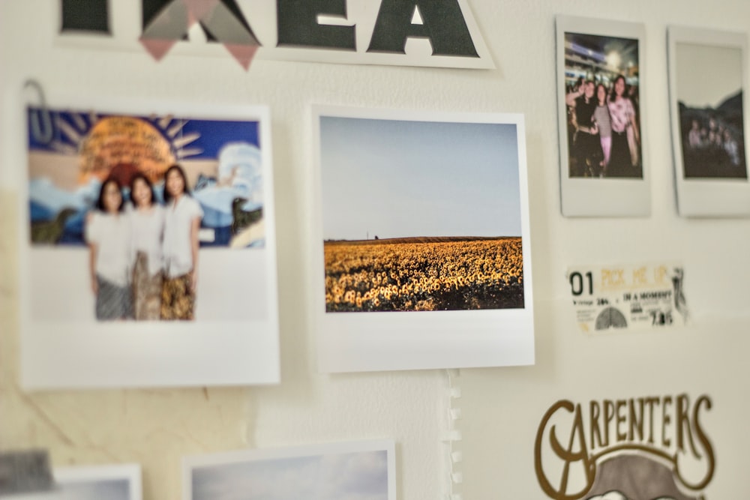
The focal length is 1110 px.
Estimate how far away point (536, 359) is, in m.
0.465
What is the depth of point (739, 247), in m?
0.504
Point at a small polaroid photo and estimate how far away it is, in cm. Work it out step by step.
Location: (146, 244)
Edges: (124, 100), (166, 386)
Size in the image = √((166 − 124)² + (386 − 100)²) = 289 px
Physical size ≈ 10.8 cm
Depth = focal length × physical size / size in the image = 1110 × 10.8 / 289 = 41.5 cm
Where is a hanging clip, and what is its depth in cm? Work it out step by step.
Location: (40, 116)
Edges: (34, 80), (45, 144)
Size in the image = √((45 − 34)² + (144 − 80)²) = 65 px
Physical size ≈ 2.4 cm
Depth = focal length × physical size / size in the image = 1110 × 2.4 / 65 = 41.0 cm
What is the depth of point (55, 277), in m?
0.404
